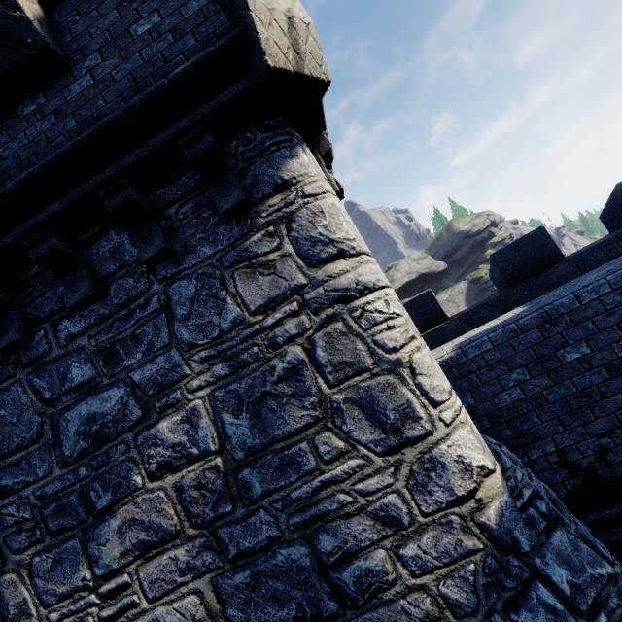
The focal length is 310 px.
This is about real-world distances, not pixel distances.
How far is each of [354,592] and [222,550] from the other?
134cm

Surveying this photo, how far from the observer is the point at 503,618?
2695mm

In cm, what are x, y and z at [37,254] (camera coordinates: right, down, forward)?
(-292, -61, 331)

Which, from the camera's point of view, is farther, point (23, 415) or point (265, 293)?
point (23, 415)

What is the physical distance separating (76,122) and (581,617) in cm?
646

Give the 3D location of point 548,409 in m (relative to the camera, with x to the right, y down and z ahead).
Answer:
(3.09, 1.28, 4.04)

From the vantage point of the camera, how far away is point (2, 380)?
3.67m

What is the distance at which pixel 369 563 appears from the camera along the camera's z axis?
9.61ft

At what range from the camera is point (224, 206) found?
10.6ft

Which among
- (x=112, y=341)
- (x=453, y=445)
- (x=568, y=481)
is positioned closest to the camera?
(x=453, y=445)

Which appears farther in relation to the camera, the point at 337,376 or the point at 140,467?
the point at 140,467

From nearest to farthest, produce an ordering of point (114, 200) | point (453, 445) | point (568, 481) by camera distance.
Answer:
point (453, 445) → point (114, 200) → point (568, 481)

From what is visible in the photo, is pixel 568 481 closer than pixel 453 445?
No

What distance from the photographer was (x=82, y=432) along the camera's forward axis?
137 inches

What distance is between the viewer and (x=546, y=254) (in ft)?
25.1

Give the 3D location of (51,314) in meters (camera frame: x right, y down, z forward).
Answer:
(-3.05, 0.04, 3.65)

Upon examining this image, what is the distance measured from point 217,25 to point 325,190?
1.88 meters

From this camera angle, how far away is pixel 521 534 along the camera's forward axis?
9.22 feet

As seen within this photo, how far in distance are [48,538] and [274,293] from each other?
145 inches

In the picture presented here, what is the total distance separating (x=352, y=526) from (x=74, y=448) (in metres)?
3.12

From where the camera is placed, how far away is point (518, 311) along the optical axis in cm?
462

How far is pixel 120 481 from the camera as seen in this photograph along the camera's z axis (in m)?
3.36

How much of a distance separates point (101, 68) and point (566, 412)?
6.69 m
